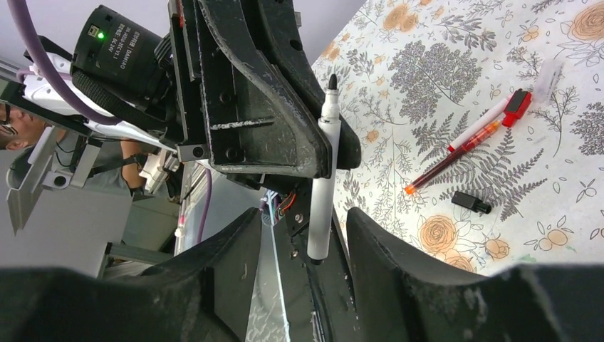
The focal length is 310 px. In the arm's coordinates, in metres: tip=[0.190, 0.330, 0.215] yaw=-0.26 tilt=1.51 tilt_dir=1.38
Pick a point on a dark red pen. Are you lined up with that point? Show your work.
Dark red pen: pixel (446, 162)
Going straight down, the gripper lands at: (487, 284)
Offset right in the image: about 0.002 m
Offset up in the image: about 0.125 m
Image right, in the arm's axes = (cos(yaw), sin(yaw)) = (cos(-0.26), sin(-0.26)) = (0.966, -0.257)
Image up, in the arm's axes = (-sin(yaw), cos(yaw)) = (0.257, 0.966)
Move = offset right * image right + offset up * image up = 0.002 * (0.966, -0.257) + 0.125 * (0.257, 0.966) = (0.034, 0.120) m
Goal = tip + move = (0.190, 0.330) + (0.034, 0.120) = (0.224, 0.450) m
Length of the move = sqrt(0.034^2 + 0.120^2) = 0.125 m
Lined up (within 0.02 m)? 0.125 >= 0.02, so no
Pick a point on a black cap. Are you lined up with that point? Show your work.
Black cap: pixel (472, 201)
Going straight down, the gripper lands at: (487, 284)
Offset right in the image: about 0.015 m (as if seen from straight overhead; perspective puts the point's pixel left of the landing spot)
Offset up in the image: about 0.070 m
Image right, in the arm's axes = (cos(yaw), sin(yaw)) = (cos(-0.26), sin(-0.26)) = (0.966, -0.257)
Image up, in the arm's axes = (-sin(yaw), cos(yaw)) = (0.257, 0.966)
Move = offset right * image right + offset up * image up = 0.015 * (0.966, -0.257) + 0.070 * (0.257, 0.966) = (0.032, 0.064) m
Goal = tip + move = (0.190, 0.330) + (0.032, 0.064) = (0.222, 0.394) m
Length of the move = sqrt(0.032^2 + 0.064^2) = 0.072 m
Lined up (within 0.02 m)? 0.072 >= 0.02, so no
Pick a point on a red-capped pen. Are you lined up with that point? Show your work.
Red-capped pen: pixel (478, 127)
Going straight down, the gripper lands at: (487, 284)
Offset right in the image: about 0.043 m (as if seen from straight overhead; perspective puts the point's pixel left of the landing spot)
Offset up in the image: about 0.146 m
Image right, in the arm's axes = (cos(yaw), sin(yaw)) = (cos(-0.26), sin(-0.26)) = (0.966, -0.257)
Image up, in the arm's axes = (-sin(yaw), cos(yaw)) = (0.257, 0.966)
Move = offset right * image right + offset up * image up = 0.043 * (0.966, -0.257) + 0.146 * (0.257, 0.966) = (0.079, 0.130) m
Goal = tip + move = (0.190, 0.330) + (0.079, 0.130) = (0.269, 0.460) m
Length of the move = sqrt(0.079^2 + 0.130^2) = 0.152 m
Lined up (within 0.02 m)? 0.152 >= 0.02, so no
